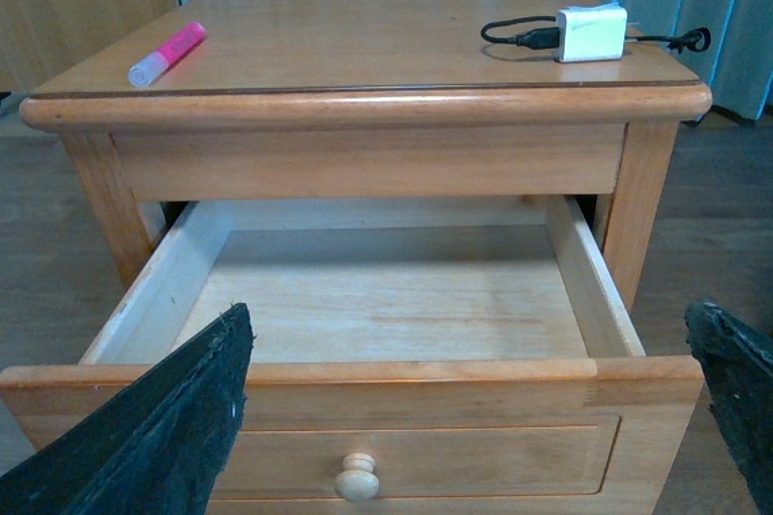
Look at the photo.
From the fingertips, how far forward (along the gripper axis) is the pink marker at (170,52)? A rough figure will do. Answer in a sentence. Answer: To be level with the pink marker at (170,52), the gripper must still advance 35 centimeters.
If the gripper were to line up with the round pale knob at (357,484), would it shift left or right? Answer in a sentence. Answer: To line up with the round pale knob at (357,484), the gripper must shift left.
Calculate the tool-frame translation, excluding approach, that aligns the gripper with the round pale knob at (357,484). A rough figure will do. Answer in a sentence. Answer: The sideways and vertical offset from the gripper's axis to the round pale knob at (357,484) is 4 centimeters to the left and 21 centimeters down.
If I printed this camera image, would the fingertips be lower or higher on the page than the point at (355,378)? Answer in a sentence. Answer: The fingertips are higher in the camera image.
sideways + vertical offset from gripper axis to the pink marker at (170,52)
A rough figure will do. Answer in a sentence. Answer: The in-plane displacement from the gripper axis to the pink marker at (170,52) amounts to 21 centimeters to the left and 4 centimeters down.
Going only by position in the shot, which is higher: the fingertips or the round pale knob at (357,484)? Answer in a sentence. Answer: In the shot, the fingertips appear higher than the round pale knob at (357,484).
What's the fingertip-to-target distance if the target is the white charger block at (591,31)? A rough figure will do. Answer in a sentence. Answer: Measured at the fingertips, my distance to the white charger block at (591,31) is 36 centimeters.
